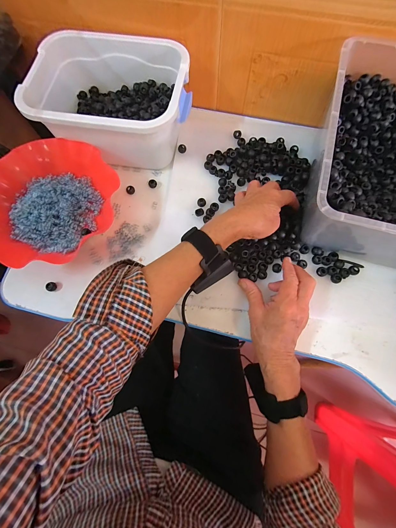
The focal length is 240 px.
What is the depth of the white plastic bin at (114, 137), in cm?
42.4
